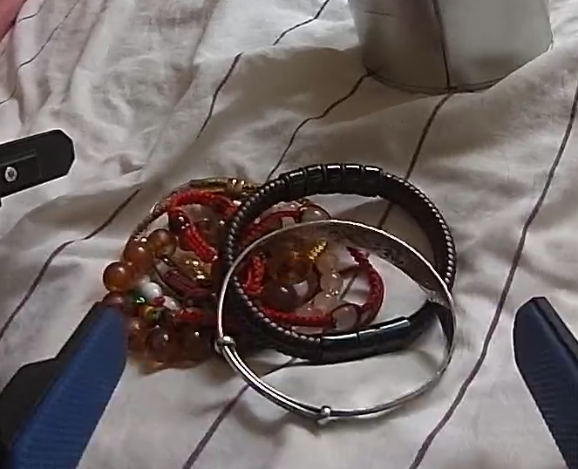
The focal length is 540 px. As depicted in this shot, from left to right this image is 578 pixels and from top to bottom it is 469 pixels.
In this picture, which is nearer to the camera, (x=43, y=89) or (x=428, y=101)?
(x=428, y=101)

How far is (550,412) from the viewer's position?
0.090 m

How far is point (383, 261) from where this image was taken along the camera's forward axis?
0.610ft

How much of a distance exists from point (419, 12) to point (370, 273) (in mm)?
107

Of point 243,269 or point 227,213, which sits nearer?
point 243,269

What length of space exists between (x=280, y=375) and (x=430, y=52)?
145 mm

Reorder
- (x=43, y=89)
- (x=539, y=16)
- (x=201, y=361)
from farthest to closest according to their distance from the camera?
(x=43, y=89)
(x=539, y=16)
(x=201, y=361)

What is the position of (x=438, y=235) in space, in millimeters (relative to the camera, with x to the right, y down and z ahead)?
(52, 1, 182)

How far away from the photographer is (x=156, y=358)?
0.174 metres

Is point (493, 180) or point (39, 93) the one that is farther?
point (39, 93)

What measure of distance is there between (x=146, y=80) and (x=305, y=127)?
0.114 metres

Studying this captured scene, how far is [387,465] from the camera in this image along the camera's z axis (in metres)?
0.125

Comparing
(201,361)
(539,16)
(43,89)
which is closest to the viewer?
(201,361)

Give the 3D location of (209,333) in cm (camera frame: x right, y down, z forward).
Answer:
(-2.6, 3.3, 17.3)

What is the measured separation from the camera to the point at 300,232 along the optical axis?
18.6 centimetres

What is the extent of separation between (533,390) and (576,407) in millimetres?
22

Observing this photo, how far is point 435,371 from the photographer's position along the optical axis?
0.151 m

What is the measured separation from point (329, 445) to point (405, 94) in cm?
16.2

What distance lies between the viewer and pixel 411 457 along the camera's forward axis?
125 mm

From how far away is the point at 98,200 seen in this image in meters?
0.220

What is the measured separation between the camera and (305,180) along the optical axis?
7.59 inches

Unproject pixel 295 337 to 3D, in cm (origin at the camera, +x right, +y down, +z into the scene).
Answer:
(0.2, 3.1, 15.7)
